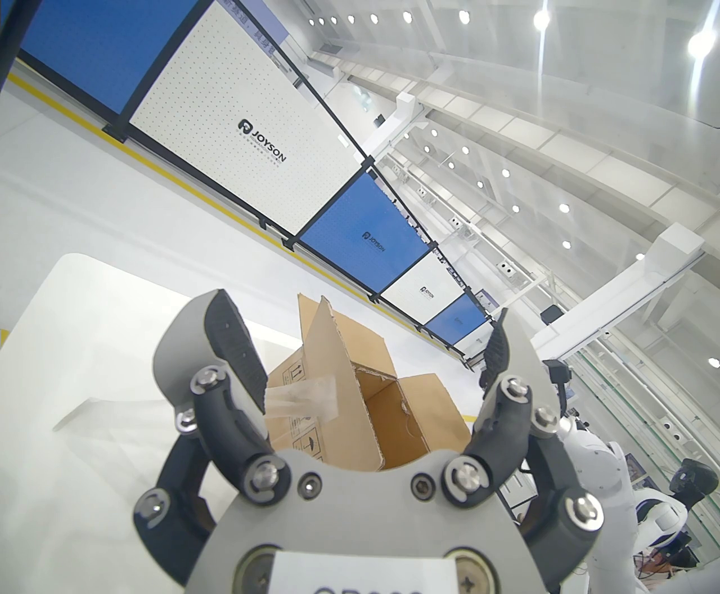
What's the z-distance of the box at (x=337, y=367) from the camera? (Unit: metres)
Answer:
0.329
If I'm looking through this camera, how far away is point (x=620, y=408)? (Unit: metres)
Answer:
5.839
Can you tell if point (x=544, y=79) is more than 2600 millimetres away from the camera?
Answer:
Yep.
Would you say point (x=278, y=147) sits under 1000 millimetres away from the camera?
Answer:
Nope.
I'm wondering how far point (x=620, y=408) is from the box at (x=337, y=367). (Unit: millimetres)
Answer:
8449
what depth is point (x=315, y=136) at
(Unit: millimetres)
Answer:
2135
